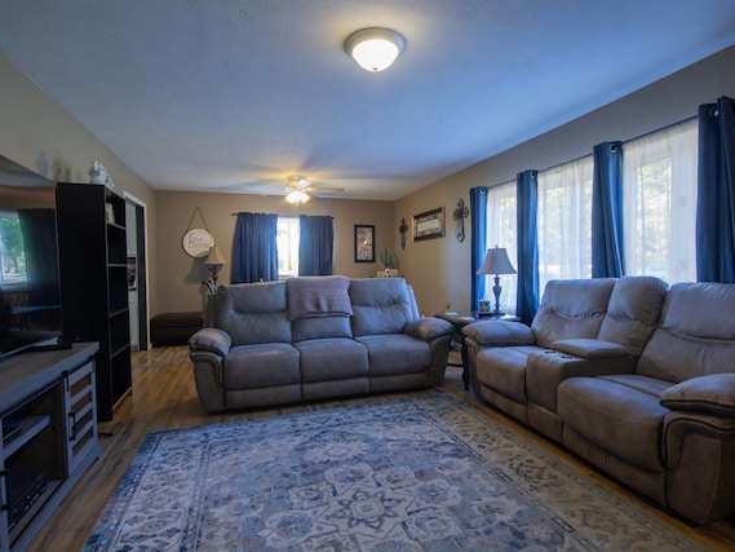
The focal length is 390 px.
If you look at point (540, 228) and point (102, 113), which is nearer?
point (102, 113)

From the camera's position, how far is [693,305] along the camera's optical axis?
2.28 metres

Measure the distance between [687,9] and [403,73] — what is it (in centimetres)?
153

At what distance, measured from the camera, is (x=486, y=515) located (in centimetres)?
177

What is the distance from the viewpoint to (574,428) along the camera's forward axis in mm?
2195

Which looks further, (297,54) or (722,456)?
(297,54)

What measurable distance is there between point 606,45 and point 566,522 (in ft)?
8.46

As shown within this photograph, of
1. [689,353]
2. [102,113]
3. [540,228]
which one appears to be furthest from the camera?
[540,228]

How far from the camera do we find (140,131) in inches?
143

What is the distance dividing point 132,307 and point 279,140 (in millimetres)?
3253

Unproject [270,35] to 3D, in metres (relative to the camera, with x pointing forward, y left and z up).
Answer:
(2.17, 0.53, 1.33)

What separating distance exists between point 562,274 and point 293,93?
2.81 meters

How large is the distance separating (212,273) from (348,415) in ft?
14.4

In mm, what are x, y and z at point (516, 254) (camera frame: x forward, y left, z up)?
(4167, -1596, 235)

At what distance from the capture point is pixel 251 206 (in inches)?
260

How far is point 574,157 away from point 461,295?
2.29m

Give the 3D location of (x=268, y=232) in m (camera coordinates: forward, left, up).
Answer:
(6.61, 1.67, 0.74)

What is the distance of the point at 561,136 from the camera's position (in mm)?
3590

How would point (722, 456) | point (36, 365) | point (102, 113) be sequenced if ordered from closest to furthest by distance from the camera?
point (722, 456)
point (36, 365)
point (102, 113)

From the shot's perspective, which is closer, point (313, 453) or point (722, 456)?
point (722, 456)

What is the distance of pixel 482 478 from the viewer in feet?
6.78

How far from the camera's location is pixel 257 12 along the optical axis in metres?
1.97

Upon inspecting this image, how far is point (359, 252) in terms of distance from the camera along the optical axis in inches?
287
